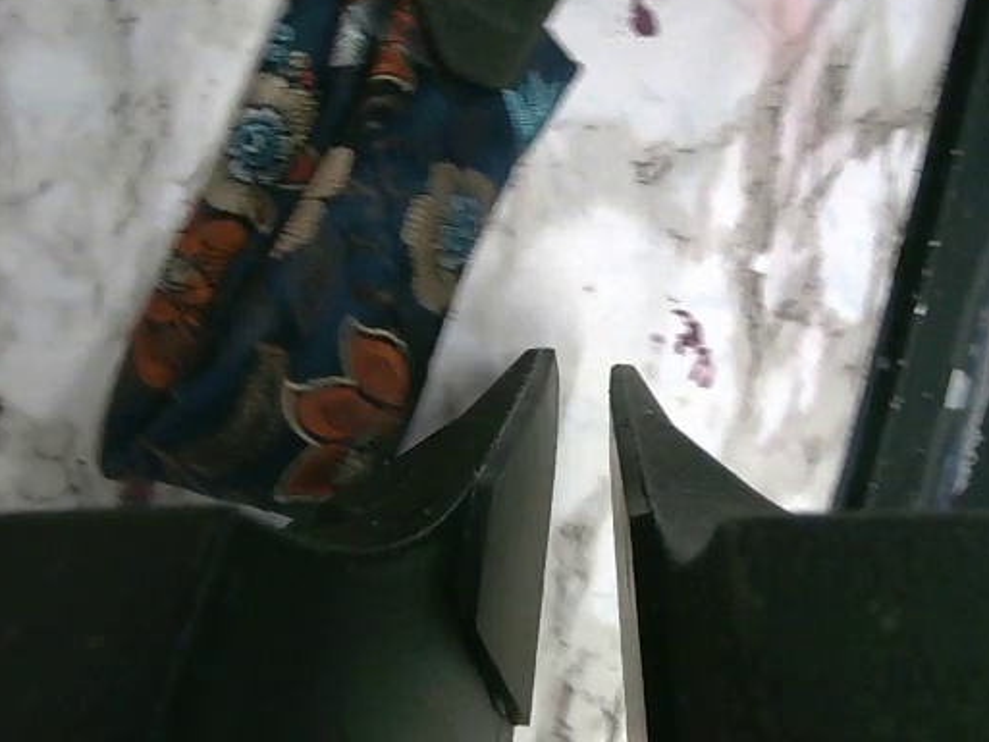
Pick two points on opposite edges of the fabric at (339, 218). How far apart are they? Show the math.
Physical size ≈ 4.3 cm
Edge pixels: (216, 163), (460, 273)
Apparent size = √((460 − 216)² + (273 − 163)²) = 268 px
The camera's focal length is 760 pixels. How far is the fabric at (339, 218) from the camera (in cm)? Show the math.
Depth = focal length × physical size / apparent size = 760 × 4.3 / 268 = 12.2 cm
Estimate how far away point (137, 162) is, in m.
0.11
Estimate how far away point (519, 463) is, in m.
0.10
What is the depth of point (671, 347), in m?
0.19
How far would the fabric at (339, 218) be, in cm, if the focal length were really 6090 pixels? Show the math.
Depth = focal length × physical size / apparent size = 6090 × 4.3 / 268 = 97.7 cm
